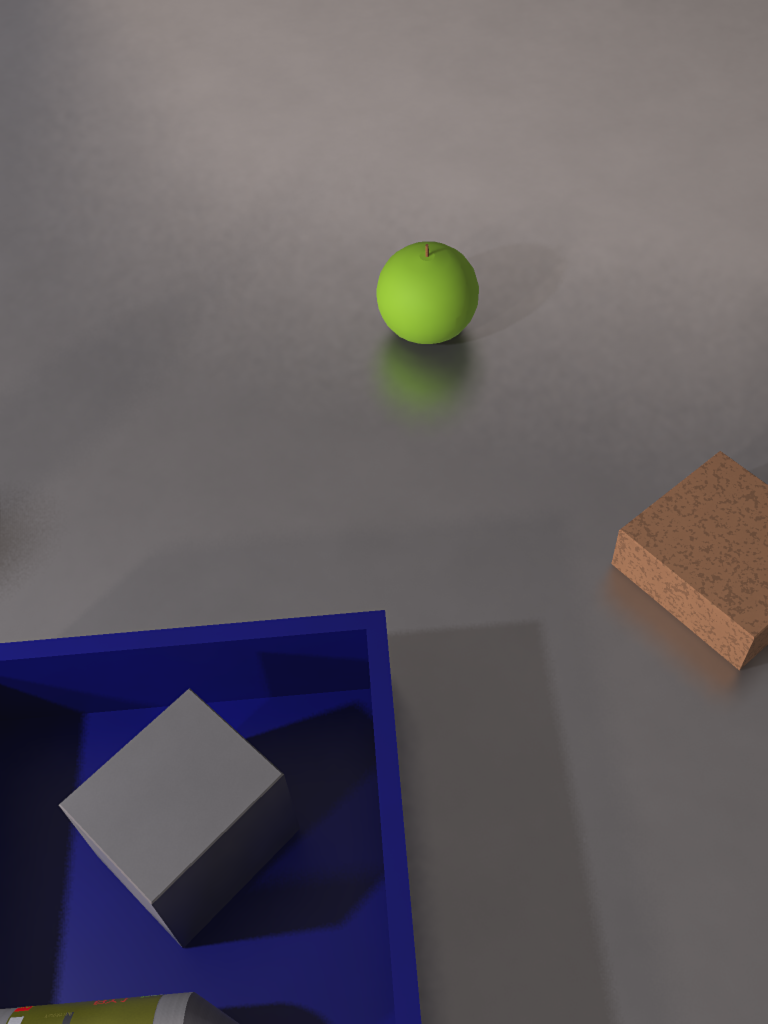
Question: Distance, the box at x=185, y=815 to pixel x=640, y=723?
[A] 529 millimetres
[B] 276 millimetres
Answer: B

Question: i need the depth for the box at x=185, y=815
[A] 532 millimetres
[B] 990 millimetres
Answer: A

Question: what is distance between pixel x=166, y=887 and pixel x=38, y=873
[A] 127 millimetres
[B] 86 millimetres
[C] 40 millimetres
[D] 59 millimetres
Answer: A

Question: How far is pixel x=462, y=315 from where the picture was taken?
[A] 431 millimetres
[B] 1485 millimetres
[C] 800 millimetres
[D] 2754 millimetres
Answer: C

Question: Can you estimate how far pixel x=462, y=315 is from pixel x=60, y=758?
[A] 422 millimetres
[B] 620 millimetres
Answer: A

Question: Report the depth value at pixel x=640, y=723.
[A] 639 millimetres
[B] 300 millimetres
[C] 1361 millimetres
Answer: A

